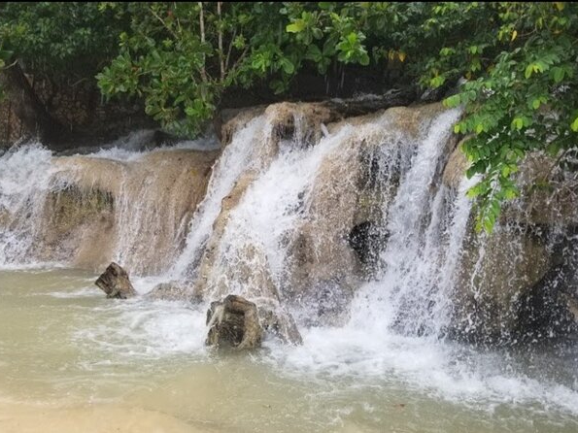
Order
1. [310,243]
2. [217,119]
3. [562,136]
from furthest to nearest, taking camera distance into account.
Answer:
1. [217,119]
2. [310,243]
3. [562,136]

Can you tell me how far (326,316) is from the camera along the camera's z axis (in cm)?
646

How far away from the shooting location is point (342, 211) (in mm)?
6934

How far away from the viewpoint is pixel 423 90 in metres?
9.69

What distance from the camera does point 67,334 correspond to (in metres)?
5.77

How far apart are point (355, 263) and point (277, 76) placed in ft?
17.2

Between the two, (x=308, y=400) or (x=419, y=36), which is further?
(x=419, y=36)

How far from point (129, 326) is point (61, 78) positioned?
8369 mm

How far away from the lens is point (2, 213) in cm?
996

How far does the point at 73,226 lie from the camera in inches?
381

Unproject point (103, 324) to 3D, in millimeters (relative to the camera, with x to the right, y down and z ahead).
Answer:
(-1768, 1032, 6136)

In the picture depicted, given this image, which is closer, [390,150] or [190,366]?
[190,366]

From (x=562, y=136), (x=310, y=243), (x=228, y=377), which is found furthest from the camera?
(x=310, y=243)

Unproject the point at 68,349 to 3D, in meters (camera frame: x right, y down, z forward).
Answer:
(-1.83, 1.10, 5.36)

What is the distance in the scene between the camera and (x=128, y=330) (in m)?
5.96

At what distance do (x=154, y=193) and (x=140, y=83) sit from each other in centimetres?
186

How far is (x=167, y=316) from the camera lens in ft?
21.1

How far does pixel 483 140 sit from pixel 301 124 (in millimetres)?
4256

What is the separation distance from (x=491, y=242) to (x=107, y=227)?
19.3 ft

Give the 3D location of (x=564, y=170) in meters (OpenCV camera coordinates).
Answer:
(2.36, -0.40, 5.45)

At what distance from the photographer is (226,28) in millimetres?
8920

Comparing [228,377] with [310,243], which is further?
[310,243]

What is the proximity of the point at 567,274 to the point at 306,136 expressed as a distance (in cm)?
364
